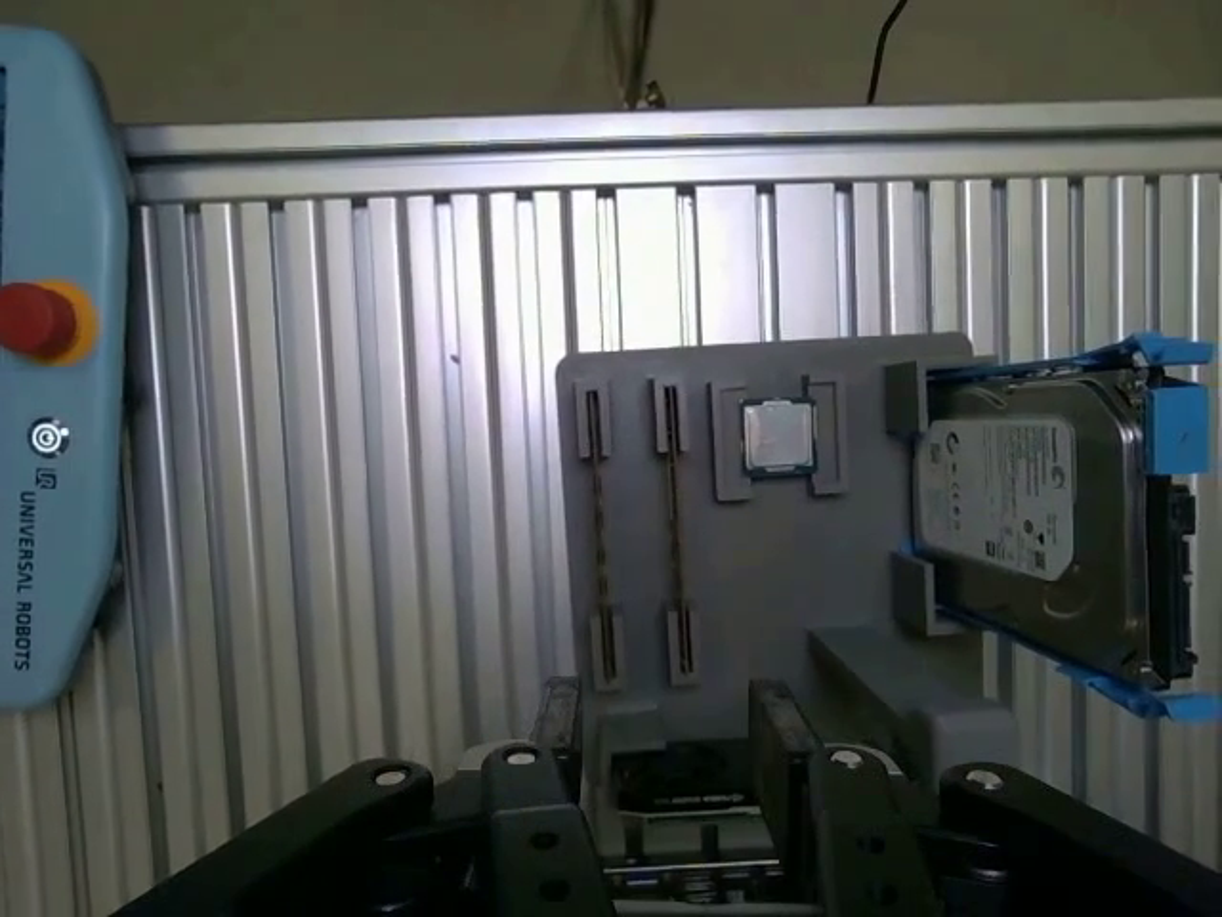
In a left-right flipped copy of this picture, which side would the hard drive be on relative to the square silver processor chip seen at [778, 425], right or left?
Left.
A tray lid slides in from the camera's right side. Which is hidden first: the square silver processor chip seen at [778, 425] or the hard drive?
The hard drive.
